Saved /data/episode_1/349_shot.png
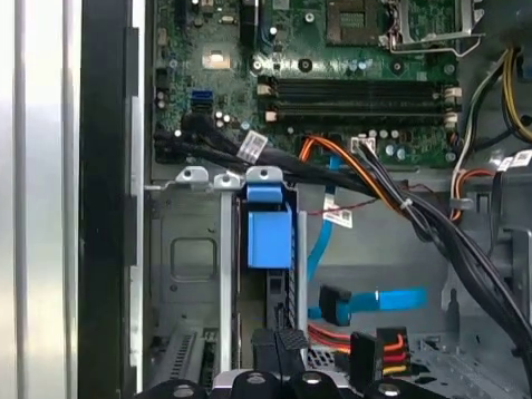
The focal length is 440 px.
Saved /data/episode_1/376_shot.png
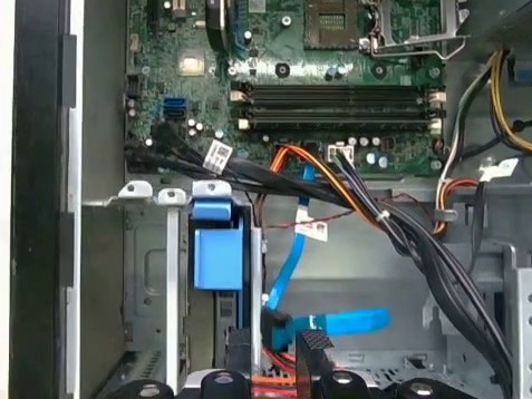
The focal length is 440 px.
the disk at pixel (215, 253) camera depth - 7.8 inches
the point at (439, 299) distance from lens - 9.7 inches
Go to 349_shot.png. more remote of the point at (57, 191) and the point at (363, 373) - The point at (57, 191)
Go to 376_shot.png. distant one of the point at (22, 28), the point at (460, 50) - The point at (460, 50)
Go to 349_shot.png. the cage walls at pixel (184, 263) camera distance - 14.4 inches
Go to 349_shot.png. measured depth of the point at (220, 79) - 13.8 inches
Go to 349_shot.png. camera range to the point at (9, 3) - 13.9 inches
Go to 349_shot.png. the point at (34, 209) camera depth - 14.1 inches
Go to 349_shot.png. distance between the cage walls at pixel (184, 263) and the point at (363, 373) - 8.0 inches
